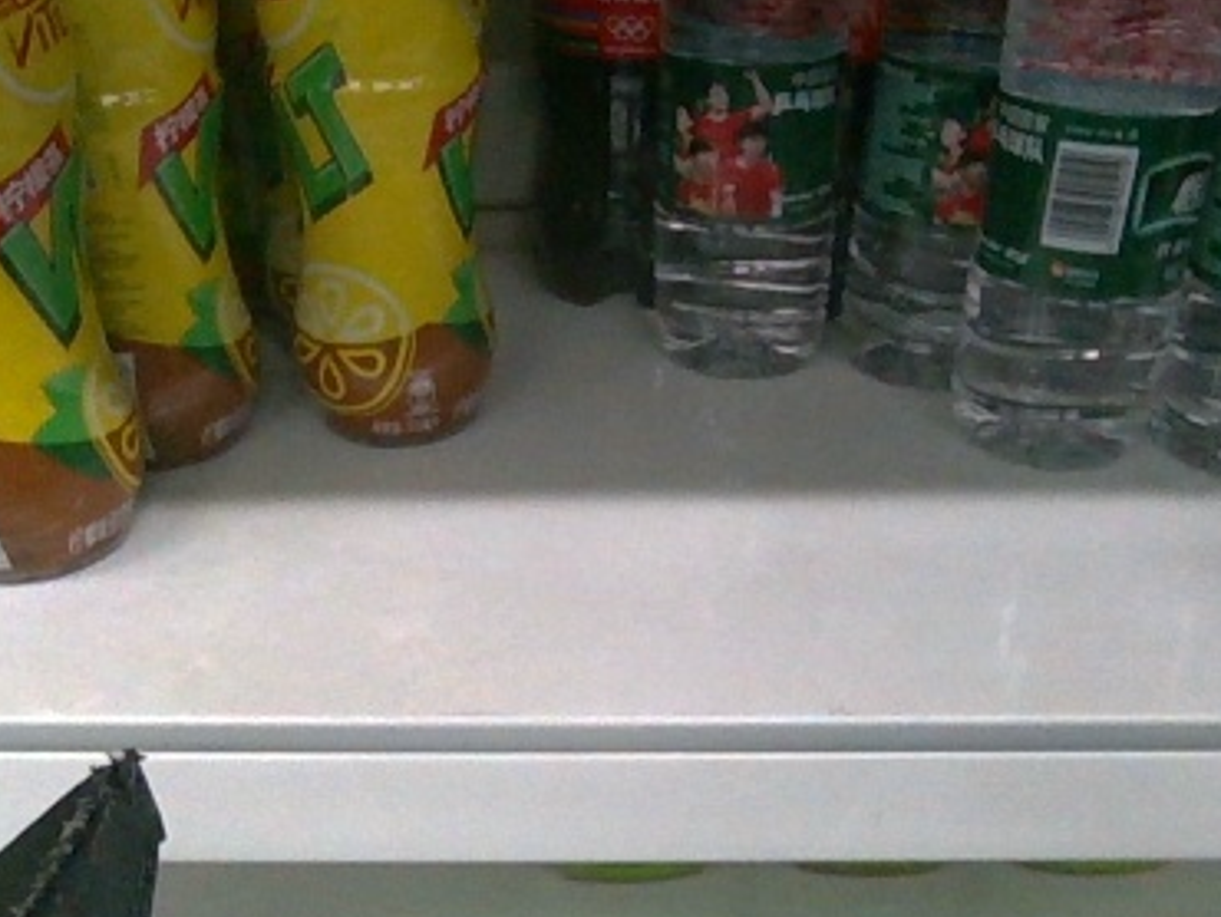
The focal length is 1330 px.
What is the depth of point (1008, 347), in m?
0.418
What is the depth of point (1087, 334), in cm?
40.6
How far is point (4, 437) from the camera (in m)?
0.344
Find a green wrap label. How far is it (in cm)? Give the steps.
Position in the image: (1097, 192)
Edge pixels: (993, 186), (1196, 212)
Apparent span = √((1196 − 993)² + (212 − 186)²) = 205 px
True span ≈ 5.8 cm
Depth = focal length × true span ÷ apparent span = 1330 × 5.8 ÷ 205 = 37.6 cm
